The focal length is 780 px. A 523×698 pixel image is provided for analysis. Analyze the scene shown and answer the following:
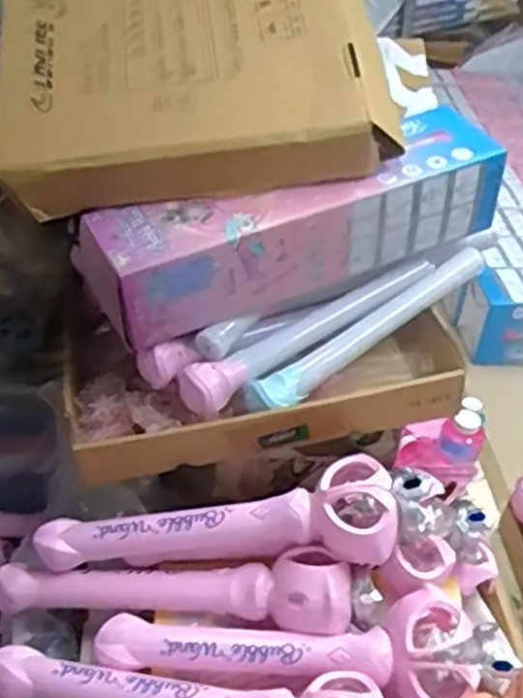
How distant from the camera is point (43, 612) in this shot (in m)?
0.718

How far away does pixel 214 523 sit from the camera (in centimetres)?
70.7

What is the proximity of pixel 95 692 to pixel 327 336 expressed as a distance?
0.415 m

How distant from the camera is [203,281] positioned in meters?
0.728

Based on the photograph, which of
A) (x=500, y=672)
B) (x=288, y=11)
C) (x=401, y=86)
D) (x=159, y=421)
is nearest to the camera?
(x=500, y=672)

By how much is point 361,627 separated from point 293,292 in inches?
13.08

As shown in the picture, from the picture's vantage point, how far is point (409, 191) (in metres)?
0.779

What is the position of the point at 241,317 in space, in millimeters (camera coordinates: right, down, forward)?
(-21, -31, 794)

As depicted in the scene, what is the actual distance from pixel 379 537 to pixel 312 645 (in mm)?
112

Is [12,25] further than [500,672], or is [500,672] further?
[12,25]

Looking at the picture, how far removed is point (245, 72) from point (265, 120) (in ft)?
0.278

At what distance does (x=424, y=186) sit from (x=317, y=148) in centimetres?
11.7

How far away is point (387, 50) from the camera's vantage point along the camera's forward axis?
130.9 cm

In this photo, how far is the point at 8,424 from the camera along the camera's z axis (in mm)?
972

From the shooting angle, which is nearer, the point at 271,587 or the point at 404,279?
the point at 271,587

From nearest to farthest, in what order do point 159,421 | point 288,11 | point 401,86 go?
point 159,421
point 288,11
point 401,86

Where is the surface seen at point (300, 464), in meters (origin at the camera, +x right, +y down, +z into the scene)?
(0.042, 0.125, 0.834)

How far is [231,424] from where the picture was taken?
2.407 ft

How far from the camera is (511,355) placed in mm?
1176

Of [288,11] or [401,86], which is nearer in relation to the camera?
[288,11]

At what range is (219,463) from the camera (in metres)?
0.774

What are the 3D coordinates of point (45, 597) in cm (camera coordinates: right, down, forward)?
(-20.4, 23.4, 71.3)
